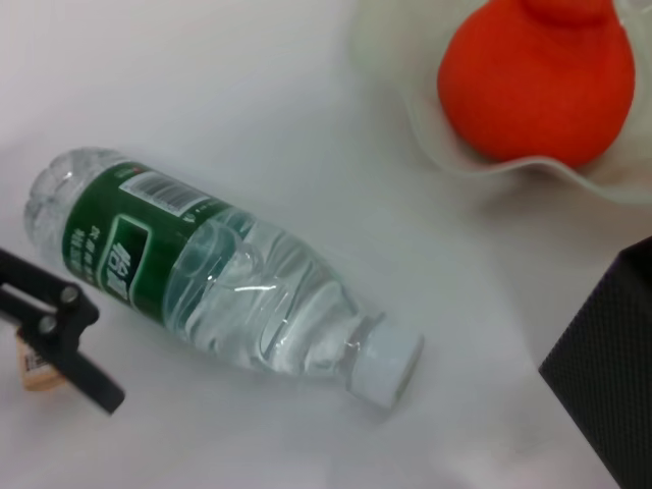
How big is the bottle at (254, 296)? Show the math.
Physical span ~ 17.9 cm
Edge pixels: (34, 183), (410, 376)
Span in the image = sqrt((410 - 34)**2 + (376 - 183)**2) = 423 px
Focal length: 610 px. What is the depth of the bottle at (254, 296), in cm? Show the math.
Distance from the camera = focal length * physical span / span in the image = 610 * 17.9 / 423 = 25.8 cm
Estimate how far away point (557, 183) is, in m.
0.307
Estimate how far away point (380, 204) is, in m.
0.312
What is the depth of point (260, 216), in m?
0.317
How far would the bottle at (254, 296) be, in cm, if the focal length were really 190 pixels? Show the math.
Distance from the camera = focal length * physical span / span in the image = 190 * 17.9 / 423 = 8.0 cm
